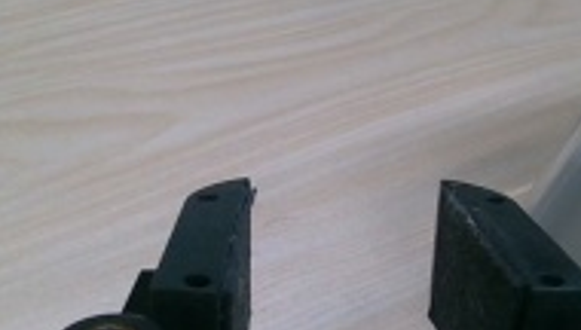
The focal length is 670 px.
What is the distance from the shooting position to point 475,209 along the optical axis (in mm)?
102

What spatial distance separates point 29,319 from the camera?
0.180 metres

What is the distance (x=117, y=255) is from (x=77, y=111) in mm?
67

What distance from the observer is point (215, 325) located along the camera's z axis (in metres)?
0.079

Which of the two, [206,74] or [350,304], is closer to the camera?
[350,304]

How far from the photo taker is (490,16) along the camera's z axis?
0.352m

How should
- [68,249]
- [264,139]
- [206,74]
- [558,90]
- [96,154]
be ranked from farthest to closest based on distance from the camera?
1. [558,90]
2. [206,74]
3. [264,139]
4. [96,154]
5. [68,249]

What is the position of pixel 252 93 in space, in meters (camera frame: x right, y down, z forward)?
(-0.015, -0.028, 0.270)

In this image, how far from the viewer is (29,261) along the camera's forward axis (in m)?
0.194

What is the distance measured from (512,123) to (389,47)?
0.066 meters

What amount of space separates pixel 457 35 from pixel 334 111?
98mm

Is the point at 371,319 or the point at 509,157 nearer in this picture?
the point at 371,319

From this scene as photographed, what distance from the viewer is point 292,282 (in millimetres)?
205

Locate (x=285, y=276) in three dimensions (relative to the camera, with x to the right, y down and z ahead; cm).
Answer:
(-0.1, 3.5, 20.6)

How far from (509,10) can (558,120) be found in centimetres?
8.9

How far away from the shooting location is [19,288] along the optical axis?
0.187 metres

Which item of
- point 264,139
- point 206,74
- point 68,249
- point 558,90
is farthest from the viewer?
point 558,90

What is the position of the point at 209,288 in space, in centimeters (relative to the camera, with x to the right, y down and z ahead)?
(-1.0, 1.5, 7.9)

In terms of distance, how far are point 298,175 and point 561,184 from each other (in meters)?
0.109

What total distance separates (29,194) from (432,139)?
0.153 m

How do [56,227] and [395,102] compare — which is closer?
[56,227]

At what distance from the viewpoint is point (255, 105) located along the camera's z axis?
265 mm

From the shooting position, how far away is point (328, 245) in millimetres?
219
